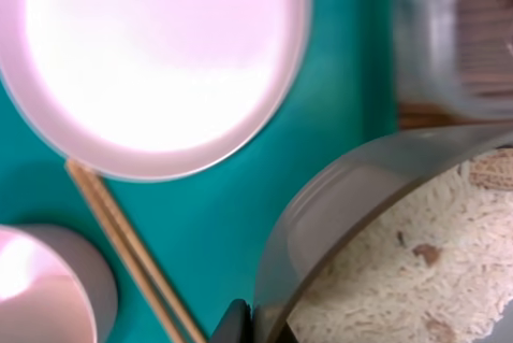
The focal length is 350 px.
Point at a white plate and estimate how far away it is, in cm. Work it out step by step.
Position in the image: (146, 81)
Edge pixels: (9, 90), (287, 90)
Size in the image = 287 − 9 = 278 px
True size ≈ 16.8 cm
Distance = focal length × true size ÷ size in the image = 350 × 16.8 ÷ 278 = 21.2 cm
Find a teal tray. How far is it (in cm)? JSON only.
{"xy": [204, 215], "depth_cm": 23.0}
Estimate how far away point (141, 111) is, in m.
0.22
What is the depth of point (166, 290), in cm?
23.8
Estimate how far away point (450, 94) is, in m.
0.20
